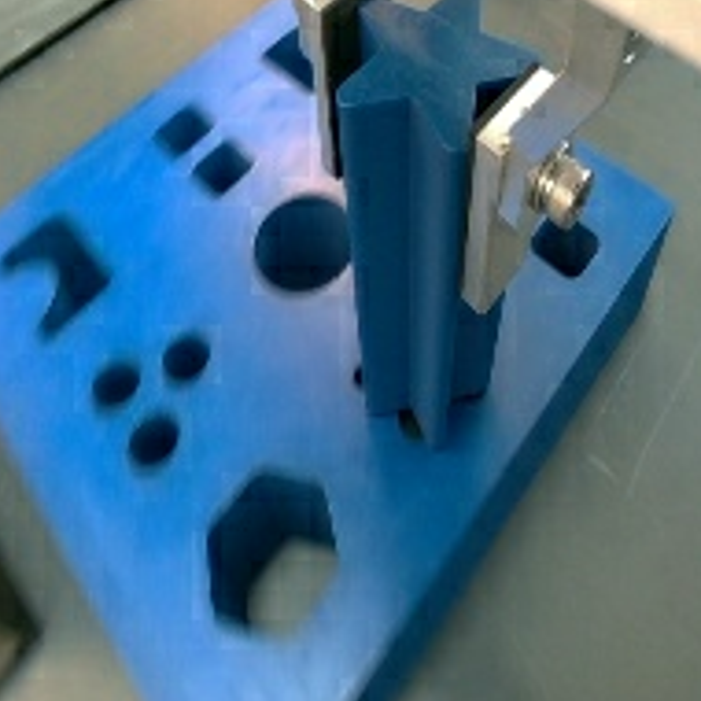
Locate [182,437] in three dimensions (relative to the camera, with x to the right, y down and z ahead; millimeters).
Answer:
(-58, 22, 204)

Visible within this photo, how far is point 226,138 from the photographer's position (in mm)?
271

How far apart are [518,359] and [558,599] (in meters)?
0.070

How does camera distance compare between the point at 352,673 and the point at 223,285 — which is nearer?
the point at 352,673

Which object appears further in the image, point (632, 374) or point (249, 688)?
point (632, 374)

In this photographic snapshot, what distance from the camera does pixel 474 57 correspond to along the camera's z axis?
11.5cm

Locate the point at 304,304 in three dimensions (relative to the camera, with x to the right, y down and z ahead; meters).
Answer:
(-0.017, -0.013, 0.223)

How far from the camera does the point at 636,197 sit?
0.745ft

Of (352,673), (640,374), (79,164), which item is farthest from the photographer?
(79,164)

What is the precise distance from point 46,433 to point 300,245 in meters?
0.116

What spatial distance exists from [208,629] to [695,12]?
16.5 centimetres

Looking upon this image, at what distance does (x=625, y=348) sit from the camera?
0.253m

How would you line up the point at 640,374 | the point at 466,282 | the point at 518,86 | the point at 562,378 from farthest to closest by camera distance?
the point at 640,374, the point at 562,378, the point at 466,282, the point at 518,86

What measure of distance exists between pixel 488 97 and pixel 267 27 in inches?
8.94

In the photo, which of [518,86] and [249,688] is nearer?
[518,86]

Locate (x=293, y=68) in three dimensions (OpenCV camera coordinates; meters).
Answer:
(-0.031, -0.117, 0.316)

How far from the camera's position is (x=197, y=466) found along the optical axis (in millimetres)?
198

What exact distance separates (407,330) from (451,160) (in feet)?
0.198

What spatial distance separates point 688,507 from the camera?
219 millimetres

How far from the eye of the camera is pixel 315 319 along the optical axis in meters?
0.219

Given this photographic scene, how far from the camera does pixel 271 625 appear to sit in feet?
0.725

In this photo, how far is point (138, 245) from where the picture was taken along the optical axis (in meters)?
0.248

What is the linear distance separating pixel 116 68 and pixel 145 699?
0.330m
